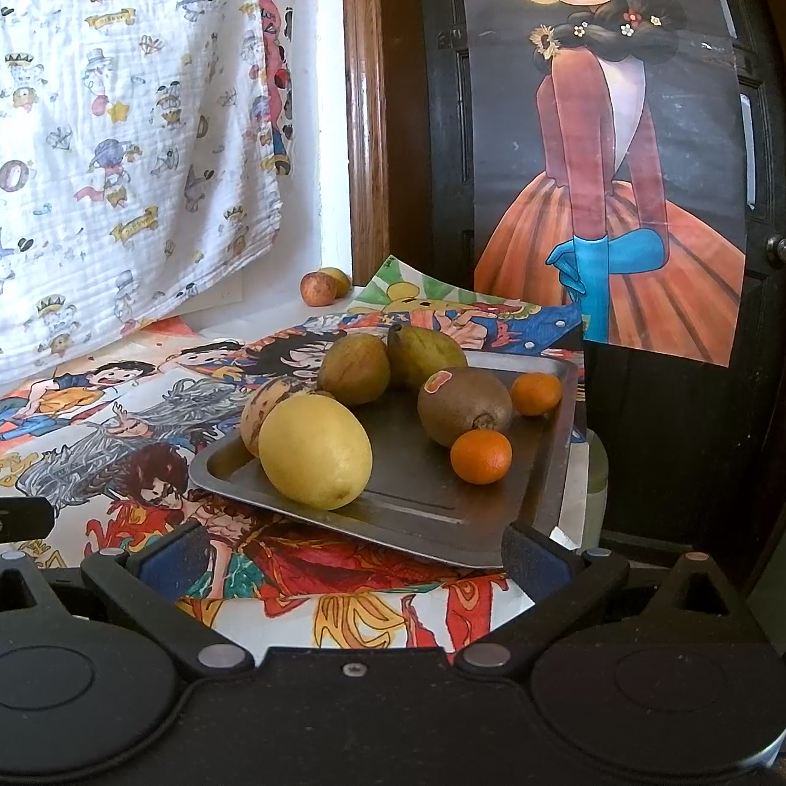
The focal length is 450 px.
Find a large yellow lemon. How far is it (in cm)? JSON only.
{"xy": [314, 448], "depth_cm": 20.8}
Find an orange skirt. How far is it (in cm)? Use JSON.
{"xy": [684, 306], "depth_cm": 71.9}
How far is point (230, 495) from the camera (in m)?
0.221
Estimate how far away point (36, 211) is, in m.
0.343
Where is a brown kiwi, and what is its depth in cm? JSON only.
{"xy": [459, 399], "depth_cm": 25.9}
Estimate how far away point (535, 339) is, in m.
0.459
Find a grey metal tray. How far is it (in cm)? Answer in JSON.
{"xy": [415, 506], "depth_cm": 23.0}
